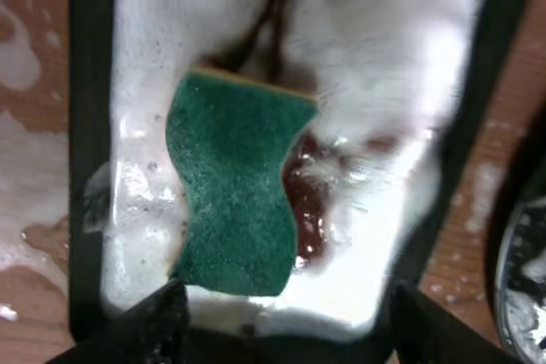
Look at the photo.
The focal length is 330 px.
Along the camera's viewing axis, the green sponge @ (x=233, y=187) is 170 mm out.
I need to move sideways to line up with the green sponge @ (x=233, y=187), and the move is 28 mm left.
